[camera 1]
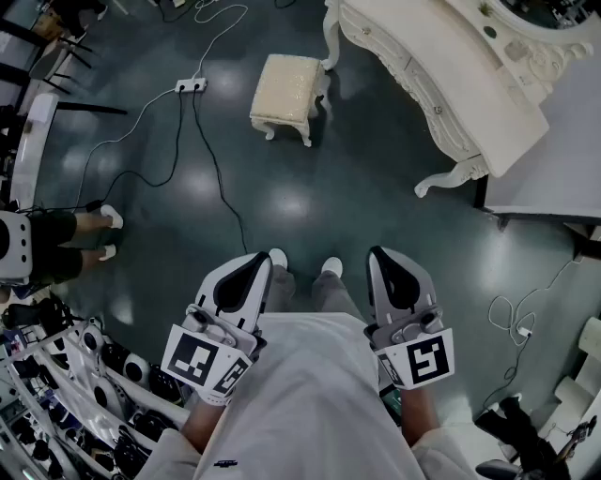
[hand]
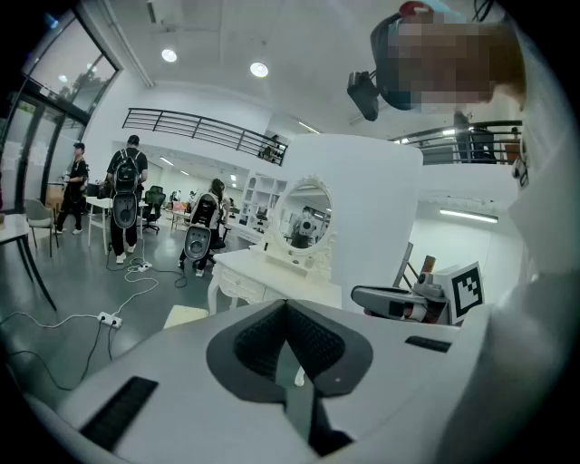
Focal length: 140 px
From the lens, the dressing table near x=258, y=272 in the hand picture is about 932 millimetres away.
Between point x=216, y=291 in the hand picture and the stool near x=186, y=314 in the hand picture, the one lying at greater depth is point x=216, y=291 in the hand picture.
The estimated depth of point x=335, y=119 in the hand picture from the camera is 4380 millimetres.
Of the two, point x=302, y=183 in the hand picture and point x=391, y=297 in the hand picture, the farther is point x=302, y=183 in the hand picture.
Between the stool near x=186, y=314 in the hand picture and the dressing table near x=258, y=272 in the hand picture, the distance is 577 millimetres.
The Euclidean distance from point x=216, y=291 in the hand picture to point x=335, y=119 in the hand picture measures 6485 millimetres.
